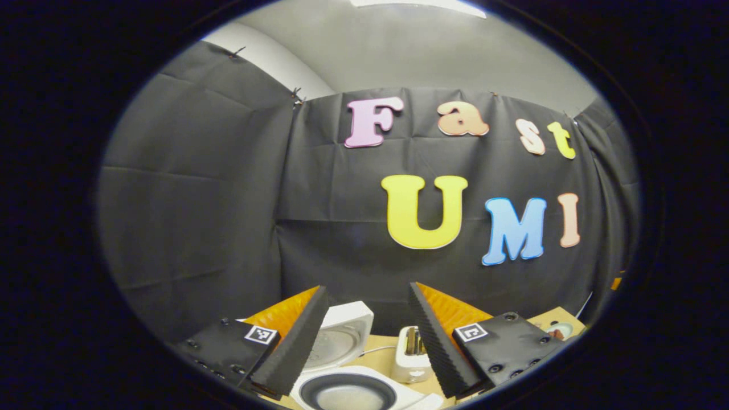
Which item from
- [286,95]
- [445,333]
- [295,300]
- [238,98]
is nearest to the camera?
[445,333]

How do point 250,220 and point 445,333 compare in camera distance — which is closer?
point 445,333

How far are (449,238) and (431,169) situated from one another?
13.14 inches

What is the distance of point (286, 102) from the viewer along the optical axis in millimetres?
856

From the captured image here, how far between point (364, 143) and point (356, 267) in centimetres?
64.1

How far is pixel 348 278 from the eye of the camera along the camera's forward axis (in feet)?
2.431

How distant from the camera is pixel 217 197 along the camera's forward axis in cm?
52.5

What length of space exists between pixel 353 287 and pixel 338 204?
424mm

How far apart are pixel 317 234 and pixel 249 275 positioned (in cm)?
38.3

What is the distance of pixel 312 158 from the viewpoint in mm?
850

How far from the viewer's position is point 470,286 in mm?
626

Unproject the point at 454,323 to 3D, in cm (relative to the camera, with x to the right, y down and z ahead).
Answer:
(5.1, 7.5, 7.3)

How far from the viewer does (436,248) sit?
68.3cm

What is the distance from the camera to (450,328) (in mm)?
69

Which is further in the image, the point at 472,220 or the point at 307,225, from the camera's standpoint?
the point at 307,225

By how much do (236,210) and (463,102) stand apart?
1220 mm

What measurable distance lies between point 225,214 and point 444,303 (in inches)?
29.66

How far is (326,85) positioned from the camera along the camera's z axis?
74.63 inches

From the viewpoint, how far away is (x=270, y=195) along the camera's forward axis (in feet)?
2.547

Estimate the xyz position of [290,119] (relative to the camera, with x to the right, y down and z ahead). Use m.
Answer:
(-0.443, -0.593, 0.895)

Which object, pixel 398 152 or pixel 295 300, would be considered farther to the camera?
pixel 398 152

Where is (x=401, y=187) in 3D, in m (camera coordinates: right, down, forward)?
(0.154, -0.097, 0.733)

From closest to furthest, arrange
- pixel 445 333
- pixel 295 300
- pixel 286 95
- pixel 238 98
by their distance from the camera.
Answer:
pixel 445 333 → pixel 295 300 → pixel 238 98 → pixel 286 95
